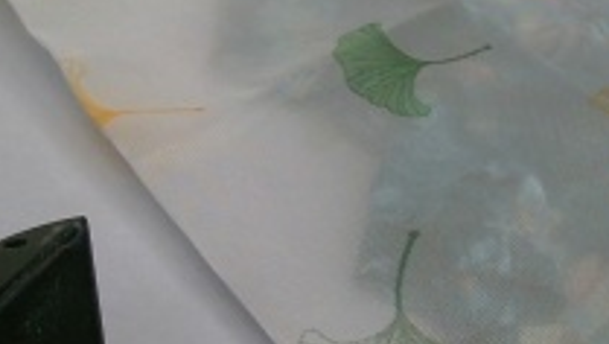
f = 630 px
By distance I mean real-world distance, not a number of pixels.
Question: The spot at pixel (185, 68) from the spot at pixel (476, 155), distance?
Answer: 11.7 centimeters.

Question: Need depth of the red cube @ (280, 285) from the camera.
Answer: No red cube in view.

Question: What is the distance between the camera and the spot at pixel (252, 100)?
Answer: 24.3 centimeters.

